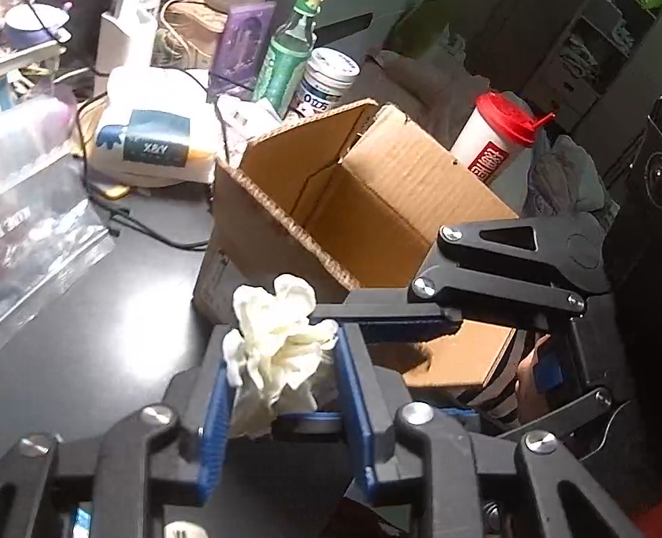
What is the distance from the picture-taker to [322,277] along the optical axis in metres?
0.202

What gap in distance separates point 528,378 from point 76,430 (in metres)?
0.293

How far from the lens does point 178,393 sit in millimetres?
97

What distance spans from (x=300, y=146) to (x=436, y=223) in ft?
0.442

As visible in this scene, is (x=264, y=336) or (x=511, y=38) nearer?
(x=264, y=336)

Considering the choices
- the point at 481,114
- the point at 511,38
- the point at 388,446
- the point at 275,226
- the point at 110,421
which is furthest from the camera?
the point at 511,38

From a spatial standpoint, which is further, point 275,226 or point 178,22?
point 178,22

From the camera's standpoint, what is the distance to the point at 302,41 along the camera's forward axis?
1.395 feet

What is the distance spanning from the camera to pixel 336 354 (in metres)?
0.121

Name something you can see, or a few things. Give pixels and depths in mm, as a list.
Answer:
- dark desk (125, 313): 319 mm
- white desk lamp (126, 42): 331 mm
- green bottle (295, 41): 422 mm
- white jar (329, 85): 534 mm
- open cardboard box (356, 204): 365 mm
- red-lidded cup (498, 143): 453 mm

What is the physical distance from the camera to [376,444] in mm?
82

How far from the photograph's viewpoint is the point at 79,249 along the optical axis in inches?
12.41

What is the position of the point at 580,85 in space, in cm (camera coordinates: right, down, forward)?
(170.0, -114.3, 220.0)

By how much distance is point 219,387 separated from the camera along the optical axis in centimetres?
9.9

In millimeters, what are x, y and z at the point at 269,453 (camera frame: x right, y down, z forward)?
(-46, 149, 308)

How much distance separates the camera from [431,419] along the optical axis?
8.6 centimetres

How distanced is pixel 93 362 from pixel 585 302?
12.74 inches

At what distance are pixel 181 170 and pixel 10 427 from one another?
28.3 centimetres
